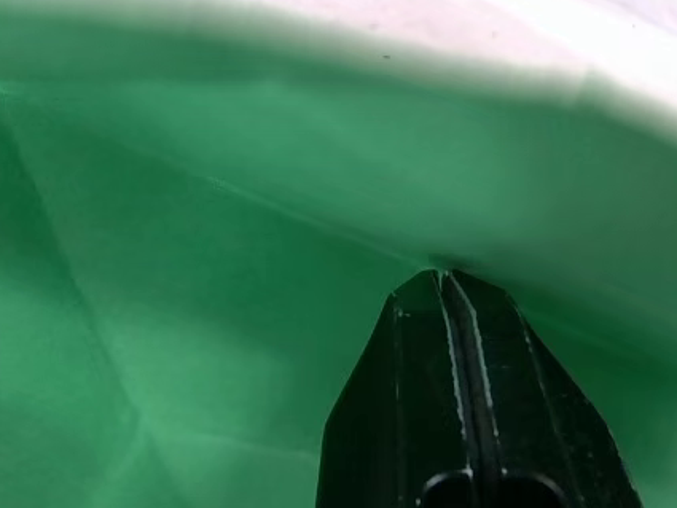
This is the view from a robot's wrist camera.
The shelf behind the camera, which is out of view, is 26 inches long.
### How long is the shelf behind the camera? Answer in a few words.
26 inches

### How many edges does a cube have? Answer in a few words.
Twelve edges

### Based on this photo, what's the distance between the spot at pixel 70,281 and the spot at pixel 97,308?
0.6cm

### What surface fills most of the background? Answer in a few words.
A creased green surface

### Checking: how far is the spot at 199,351 from my camera right now?
9.7cm

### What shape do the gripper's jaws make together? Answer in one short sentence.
Together they taper to a narrow, blunt tip.

### Please report the distance between the lens and the spot at pixel 66,411.
8.9cm

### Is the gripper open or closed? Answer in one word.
Closed

### Which of the spot at pixel 2,295 and the spot at pixel 344,419 is the camera farther from?
the spot at pixel 2,295

